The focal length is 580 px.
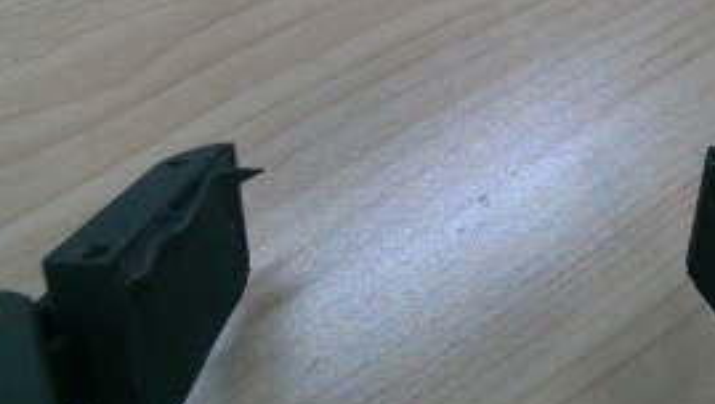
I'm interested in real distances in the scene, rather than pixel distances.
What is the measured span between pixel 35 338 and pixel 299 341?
0.054 metres

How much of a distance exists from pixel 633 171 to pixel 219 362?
100 millimetres

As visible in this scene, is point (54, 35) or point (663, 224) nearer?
point (663, 224)

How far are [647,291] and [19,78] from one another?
0.150m

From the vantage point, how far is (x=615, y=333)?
114mm

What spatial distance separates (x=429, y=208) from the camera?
0.127 m

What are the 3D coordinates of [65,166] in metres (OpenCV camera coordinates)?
(-0.062, -0.008, 0.133)

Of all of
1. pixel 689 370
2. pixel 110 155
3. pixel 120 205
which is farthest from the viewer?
pixel 110 155

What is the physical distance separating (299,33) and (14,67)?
0.066 meters

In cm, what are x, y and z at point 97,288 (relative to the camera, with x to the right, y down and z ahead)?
(-2.9, 1.0, 7.0)

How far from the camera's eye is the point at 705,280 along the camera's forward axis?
91mm

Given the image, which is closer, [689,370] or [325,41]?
[689,370]

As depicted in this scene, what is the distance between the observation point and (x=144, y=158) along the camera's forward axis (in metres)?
0.134

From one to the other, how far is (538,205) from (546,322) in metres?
0.027

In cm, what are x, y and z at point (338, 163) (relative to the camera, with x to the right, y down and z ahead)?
(-0.4, -0.9, 13.2)

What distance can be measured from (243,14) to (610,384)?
123mm

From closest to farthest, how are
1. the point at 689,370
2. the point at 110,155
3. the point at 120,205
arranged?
the point at 120,205, the point at 689,370, the point at 110,155

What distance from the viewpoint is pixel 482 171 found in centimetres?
13.1

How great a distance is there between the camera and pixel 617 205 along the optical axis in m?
0.126

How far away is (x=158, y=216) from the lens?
0.079m

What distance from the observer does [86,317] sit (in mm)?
71

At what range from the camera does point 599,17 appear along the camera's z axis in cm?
15.2

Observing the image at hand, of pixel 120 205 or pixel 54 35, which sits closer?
pixel 120 205
